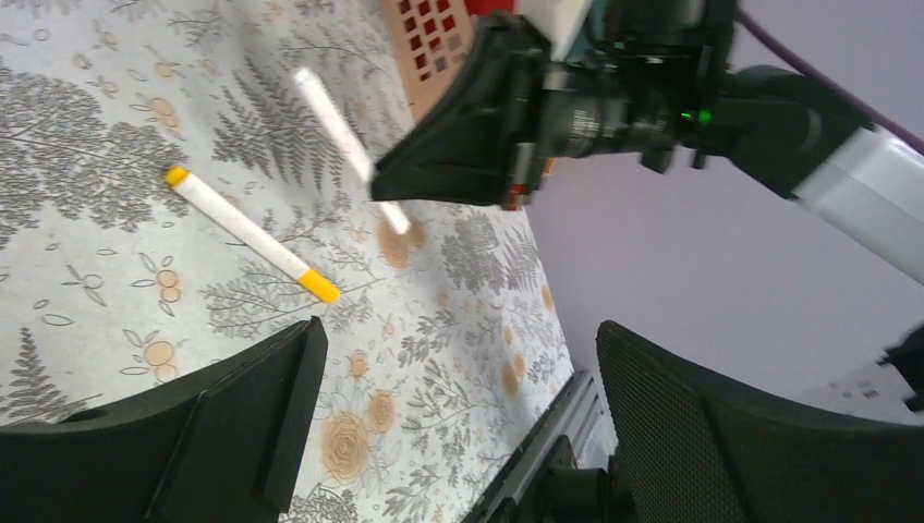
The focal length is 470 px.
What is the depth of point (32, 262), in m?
0.18
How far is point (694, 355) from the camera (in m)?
0.73
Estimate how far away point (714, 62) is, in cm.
26.9
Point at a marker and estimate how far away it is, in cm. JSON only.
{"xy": [184, 182], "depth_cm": 24.0}
